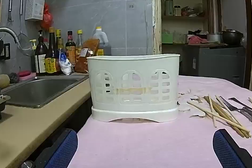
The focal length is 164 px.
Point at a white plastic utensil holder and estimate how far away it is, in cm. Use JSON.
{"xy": [134, 87], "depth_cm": 30.2}
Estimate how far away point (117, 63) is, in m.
0.292
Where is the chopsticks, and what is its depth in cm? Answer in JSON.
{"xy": [220, 113], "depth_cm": 34.3}
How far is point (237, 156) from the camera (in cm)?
7.2
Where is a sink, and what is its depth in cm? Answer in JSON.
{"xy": [41, 90], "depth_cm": 53.5}
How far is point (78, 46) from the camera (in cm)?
94.0
